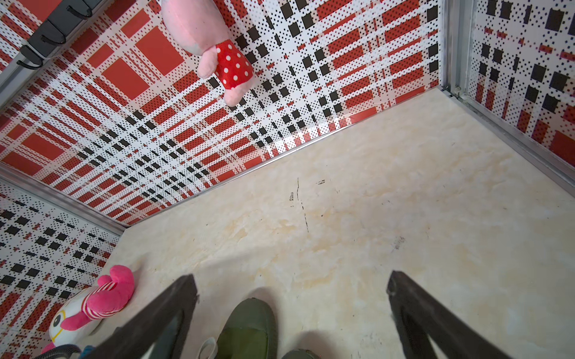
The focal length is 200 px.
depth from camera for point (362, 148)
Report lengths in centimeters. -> Roughly 48 centimeters.
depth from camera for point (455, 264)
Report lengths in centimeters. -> Roughly 26 centimeters.
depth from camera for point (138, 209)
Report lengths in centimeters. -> Roughly 77 centimeters.
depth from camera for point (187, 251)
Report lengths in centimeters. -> Roughly 54 centimeters.
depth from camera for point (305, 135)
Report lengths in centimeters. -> Roughly 60 centimeters.
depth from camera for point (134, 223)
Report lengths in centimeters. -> Roughly 83 centimeters.
